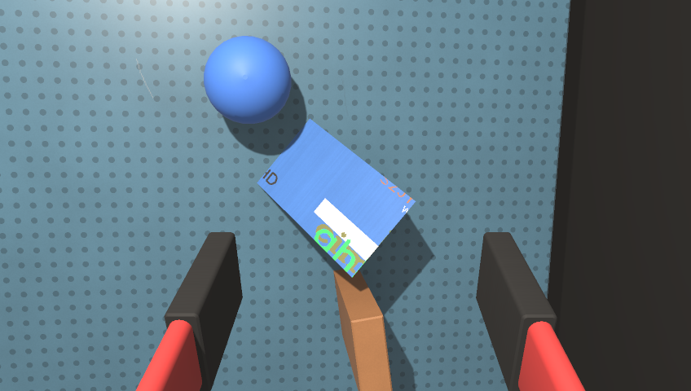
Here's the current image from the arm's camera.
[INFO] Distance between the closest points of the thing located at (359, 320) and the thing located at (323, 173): 1.5 cm
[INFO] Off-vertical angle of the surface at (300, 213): 46 degrees
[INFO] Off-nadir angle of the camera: 11 degrees
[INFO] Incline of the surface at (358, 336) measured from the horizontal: 1 degree
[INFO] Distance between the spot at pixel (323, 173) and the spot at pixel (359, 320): 9.3 cm
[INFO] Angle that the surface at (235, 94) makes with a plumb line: 64 degrees
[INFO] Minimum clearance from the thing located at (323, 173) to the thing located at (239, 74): 2.4 cm
